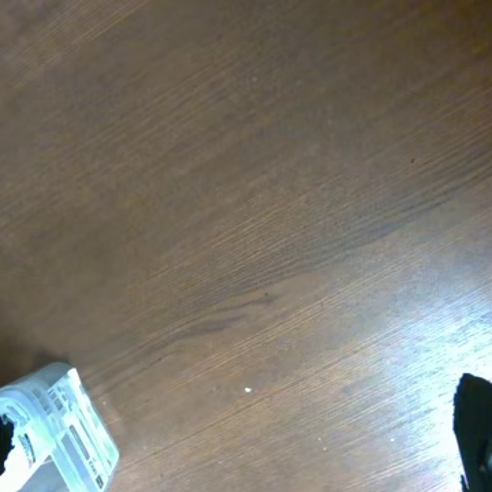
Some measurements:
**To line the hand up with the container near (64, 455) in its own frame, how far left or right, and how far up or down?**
Left: 10.4 centimetres, down: 20.0 centimetres.

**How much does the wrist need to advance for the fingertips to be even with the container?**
Approx. 15.4 centimetres.

